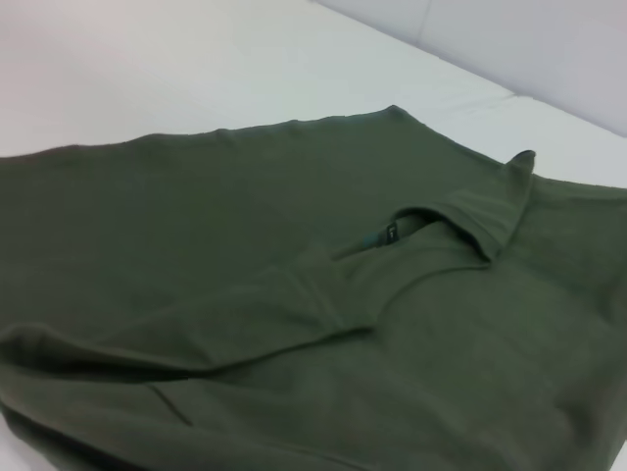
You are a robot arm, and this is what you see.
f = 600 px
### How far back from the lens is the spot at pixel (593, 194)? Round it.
0.59 metres.

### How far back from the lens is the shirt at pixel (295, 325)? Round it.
0.34 metres.

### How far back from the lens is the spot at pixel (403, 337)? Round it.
0.36 metres.

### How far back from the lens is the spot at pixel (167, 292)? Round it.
0.35 metres.

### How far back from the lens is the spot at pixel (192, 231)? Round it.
0.41 metres.

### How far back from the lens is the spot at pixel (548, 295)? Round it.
0.44 metres.

